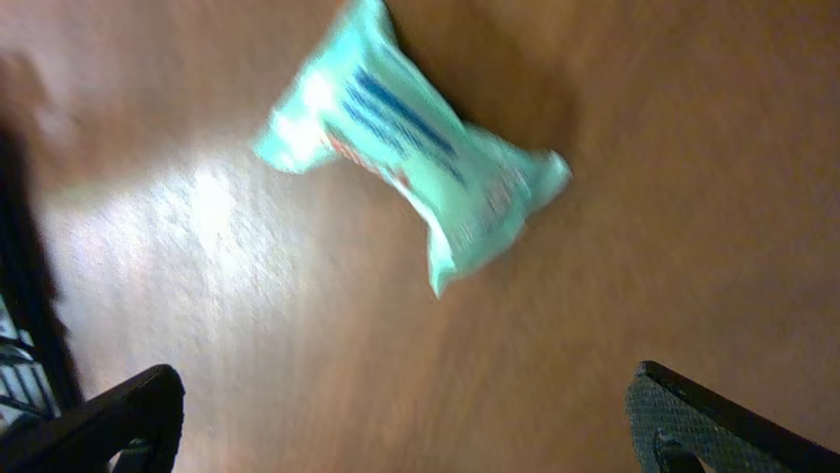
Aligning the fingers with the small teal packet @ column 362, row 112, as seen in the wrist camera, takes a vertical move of 4.3 cm up.
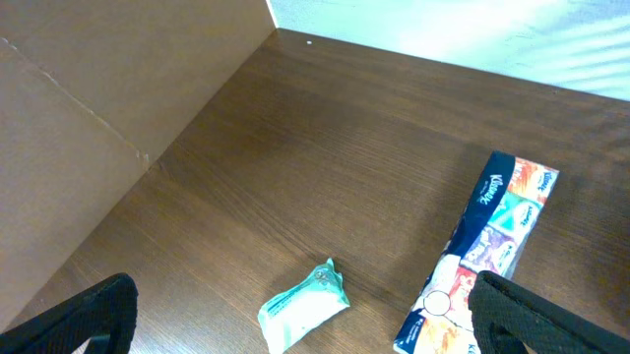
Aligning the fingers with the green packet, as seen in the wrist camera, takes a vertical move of 22.8 cm down.
